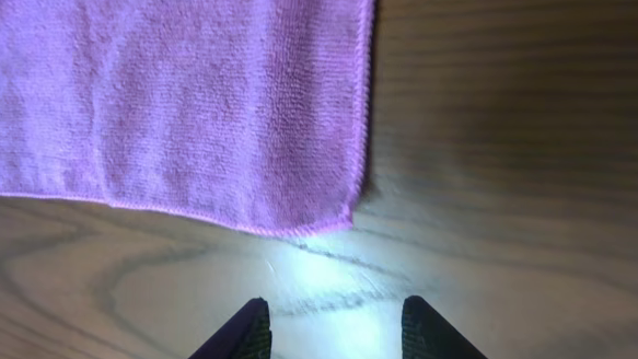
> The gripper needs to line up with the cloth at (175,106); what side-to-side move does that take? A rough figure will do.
That's 74 millimetres to the left.
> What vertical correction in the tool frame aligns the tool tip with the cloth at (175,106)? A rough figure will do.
Moving 40 millimetres up aligns it.
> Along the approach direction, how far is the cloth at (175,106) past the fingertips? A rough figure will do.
96 millimetres in the pointing direction.
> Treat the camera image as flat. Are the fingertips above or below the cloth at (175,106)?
The fingertips appear below the cloth at (175,106) in the camera image.
